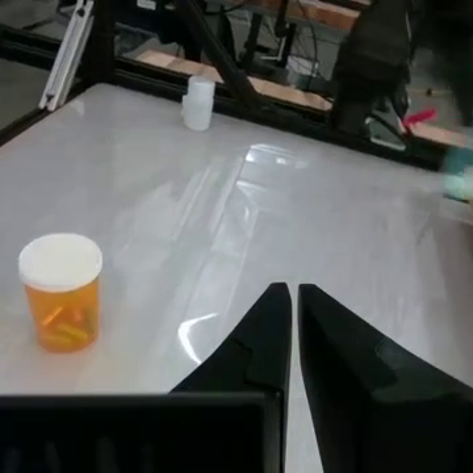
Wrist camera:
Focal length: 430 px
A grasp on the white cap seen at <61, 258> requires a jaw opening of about 1.7 in.
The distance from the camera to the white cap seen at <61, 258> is 9.7 in.
